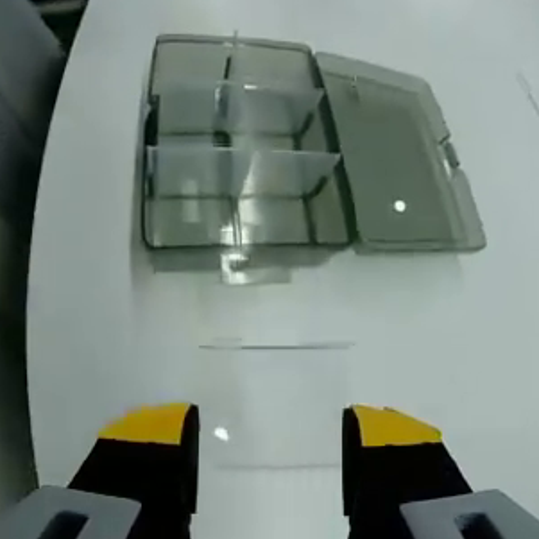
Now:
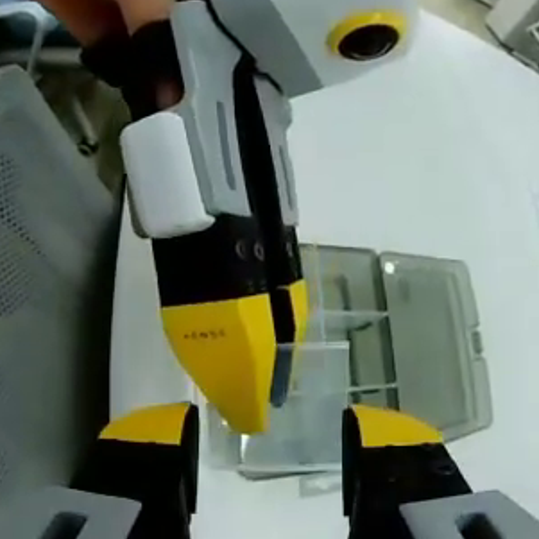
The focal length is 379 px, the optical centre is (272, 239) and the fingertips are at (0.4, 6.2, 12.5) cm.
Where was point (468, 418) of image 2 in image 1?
[454, 238]
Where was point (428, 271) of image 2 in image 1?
[383, 84]
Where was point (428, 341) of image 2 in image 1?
[392, 158]
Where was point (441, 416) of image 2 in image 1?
[416, 234]
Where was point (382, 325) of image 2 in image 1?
[323, 114]
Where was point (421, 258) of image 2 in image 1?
[371, 67]
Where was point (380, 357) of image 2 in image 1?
[324, 144]
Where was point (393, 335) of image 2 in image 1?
[337, 128]
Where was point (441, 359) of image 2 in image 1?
[410, 178]
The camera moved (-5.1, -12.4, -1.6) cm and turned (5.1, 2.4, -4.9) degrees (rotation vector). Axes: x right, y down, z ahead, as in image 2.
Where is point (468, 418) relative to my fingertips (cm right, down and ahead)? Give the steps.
Match in image 1: (454, 238)
Lens distortion: too large to triangulate
Depth by eye ≈ 27.2 cm
Right of the camera ≈ 17.1 cm
Down from the camera ≈ 15.6 cm
Offset = (right, down, depth) - fingertips = (17.1, 15.6, 27.2) - (0.4, 6.2, 12.5) = (16.7, 9.4, 14.7) cm
Between the fingers? no
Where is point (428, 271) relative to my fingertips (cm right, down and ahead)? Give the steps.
Match in image 1: (383, 84)
Lens distortion: too large to triangulate
Depth by eye ≈ 32.2 cm
Right of the camera ≈ 14.2 cm
Down from the camera ≈ 2.9 cm
Offset = (right, down, depth) - fingertips = (14.2, 2.9, 32.2) - (0.4, 6.2, 12.5) = (13.8, -3.3, 19.7) cm
Between the fingers? no
